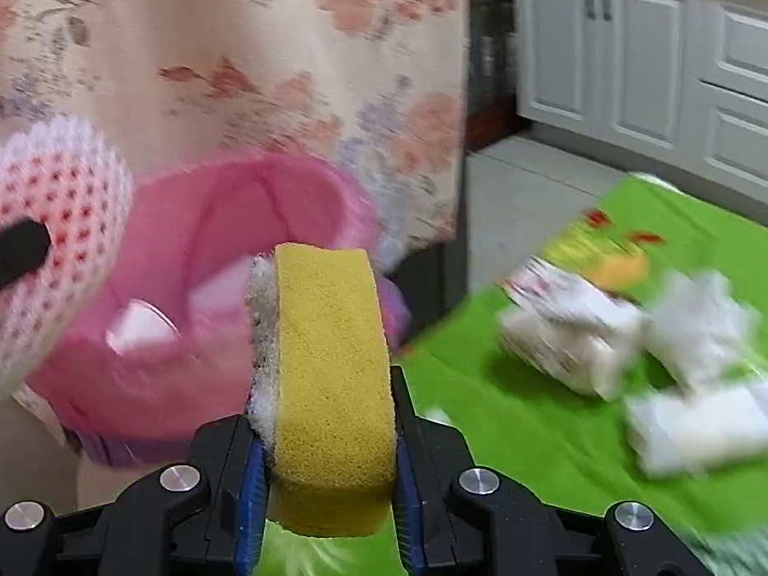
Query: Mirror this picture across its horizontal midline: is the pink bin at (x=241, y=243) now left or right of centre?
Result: left
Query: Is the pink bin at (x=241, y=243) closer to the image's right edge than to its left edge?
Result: no
